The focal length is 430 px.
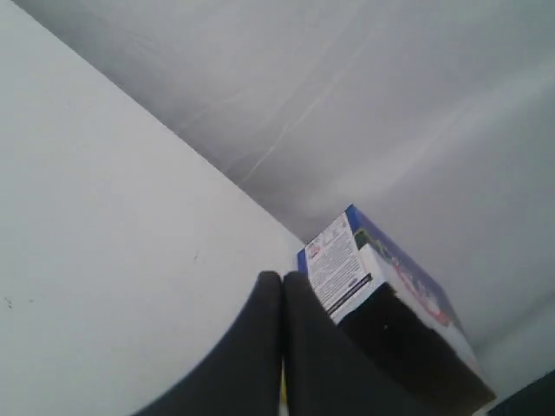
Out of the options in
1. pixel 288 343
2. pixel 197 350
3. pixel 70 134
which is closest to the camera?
pixel 288 343

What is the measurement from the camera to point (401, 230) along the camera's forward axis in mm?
823

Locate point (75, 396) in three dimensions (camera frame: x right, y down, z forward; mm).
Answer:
(-130, 135, 279)

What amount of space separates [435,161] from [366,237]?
0.872 feet

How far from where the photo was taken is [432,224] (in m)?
0.813

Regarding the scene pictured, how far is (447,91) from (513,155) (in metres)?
0.166

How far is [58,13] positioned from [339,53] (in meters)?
0.462

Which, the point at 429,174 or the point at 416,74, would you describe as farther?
the point at 429,174

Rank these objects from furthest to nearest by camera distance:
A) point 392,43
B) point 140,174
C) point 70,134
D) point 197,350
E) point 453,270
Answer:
point 453,270, point 392,43, point 140,174, point 70,134, point 197,350

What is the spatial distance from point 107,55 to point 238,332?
0.748 metres

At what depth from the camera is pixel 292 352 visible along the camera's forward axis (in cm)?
8.2

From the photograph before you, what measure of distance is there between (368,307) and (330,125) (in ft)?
1.213

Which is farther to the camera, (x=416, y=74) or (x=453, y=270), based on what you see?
(x=453, y=270)

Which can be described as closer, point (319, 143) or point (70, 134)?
point (70, 134)

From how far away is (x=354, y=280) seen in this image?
1.759 ft

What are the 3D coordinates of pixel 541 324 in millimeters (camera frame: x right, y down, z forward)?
(535, 274, 869)

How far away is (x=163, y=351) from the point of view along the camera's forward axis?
1.187 ft

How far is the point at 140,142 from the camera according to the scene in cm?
60.2

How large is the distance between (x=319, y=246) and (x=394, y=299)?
0.201 meters

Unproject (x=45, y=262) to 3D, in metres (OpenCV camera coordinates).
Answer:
(-0.181, 0.058, 0.339)

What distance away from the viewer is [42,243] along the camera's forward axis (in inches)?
13.75

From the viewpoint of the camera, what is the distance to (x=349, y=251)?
1.957 ft

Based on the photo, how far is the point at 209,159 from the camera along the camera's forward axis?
2.632 feet
